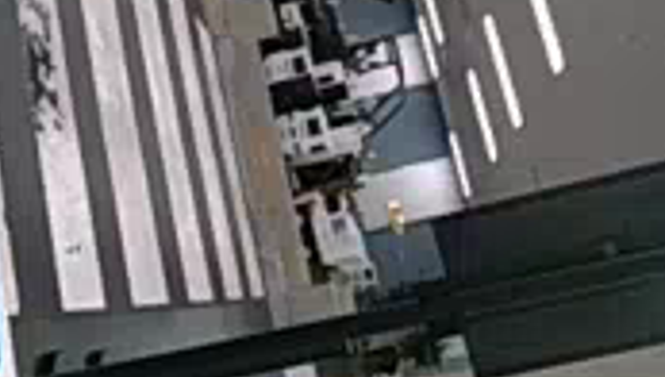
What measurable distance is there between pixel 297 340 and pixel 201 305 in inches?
117.35

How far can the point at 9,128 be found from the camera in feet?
8.298

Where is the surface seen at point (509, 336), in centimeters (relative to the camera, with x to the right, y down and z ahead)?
(33.9, 28.9, 175.4)

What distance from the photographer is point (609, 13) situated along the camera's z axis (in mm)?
5368

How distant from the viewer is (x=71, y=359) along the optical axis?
2625mm

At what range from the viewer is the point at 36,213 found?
2.609 metres

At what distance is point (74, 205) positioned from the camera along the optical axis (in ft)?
9.738

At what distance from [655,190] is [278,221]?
19.232 ft

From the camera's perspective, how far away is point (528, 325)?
1.745 m

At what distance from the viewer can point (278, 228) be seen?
7486 mm

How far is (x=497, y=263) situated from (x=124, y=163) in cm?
234.6

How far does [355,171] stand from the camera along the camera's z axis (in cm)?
912.5

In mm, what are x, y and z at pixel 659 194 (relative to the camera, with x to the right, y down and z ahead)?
(631, 6, 1766)

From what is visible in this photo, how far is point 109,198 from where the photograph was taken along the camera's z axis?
133.32 inches

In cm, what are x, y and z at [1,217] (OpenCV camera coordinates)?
(-97.0, 8.8, 234.8)

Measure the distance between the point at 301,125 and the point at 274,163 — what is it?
4.389ft
